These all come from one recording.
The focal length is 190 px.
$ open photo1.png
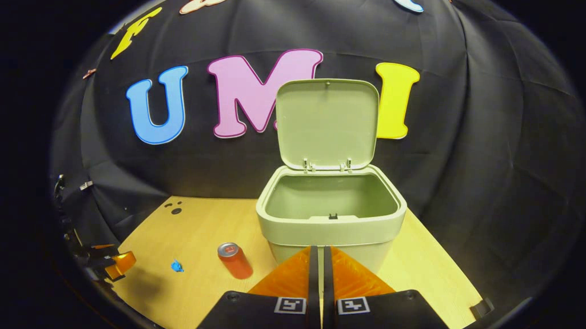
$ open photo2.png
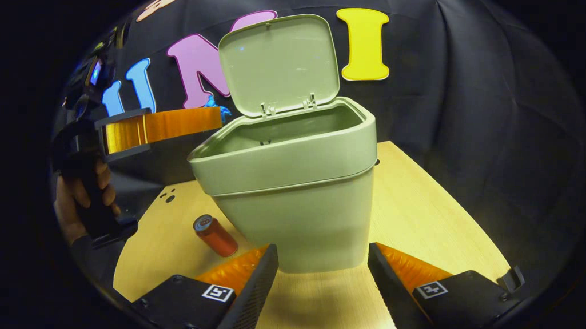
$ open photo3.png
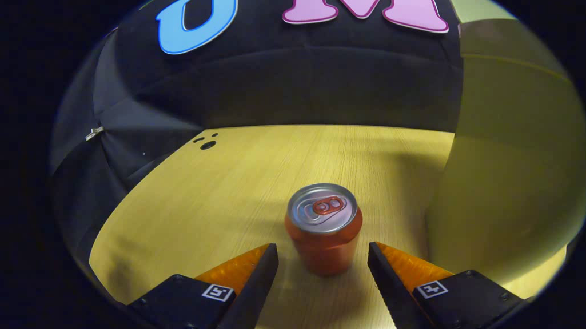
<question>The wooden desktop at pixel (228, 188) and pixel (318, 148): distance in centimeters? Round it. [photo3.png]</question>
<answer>~22 cm.</answer>
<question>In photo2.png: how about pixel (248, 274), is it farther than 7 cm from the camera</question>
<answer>Yes.</answer>
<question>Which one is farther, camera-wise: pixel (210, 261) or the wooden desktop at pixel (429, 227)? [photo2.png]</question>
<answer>Pixel (210, 261).</answer>
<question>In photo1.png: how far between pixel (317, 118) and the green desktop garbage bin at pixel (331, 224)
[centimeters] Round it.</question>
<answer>~23 cm.</answer>
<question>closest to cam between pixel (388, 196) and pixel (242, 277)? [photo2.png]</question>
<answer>Pixel (242, 277).</answer>
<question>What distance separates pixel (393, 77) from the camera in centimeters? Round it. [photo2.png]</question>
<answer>~45 cm.</answer>
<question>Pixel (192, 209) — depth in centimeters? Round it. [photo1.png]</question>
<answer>~71 cm.</answer>
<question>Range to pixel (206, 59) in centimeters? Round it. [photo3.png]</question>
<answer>~37 cm.</answer>
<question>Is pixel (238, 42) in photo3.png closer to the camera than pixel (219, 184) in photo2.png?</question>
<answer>No.</answer>
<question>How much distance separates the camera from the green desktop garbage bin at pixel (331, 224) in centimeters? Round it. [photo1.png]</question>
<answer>~19 cm.</answer>
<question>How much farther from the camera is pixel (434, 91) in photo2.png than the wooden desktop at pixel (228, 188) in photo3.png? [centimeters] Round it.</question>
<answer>11 cm.</answer>
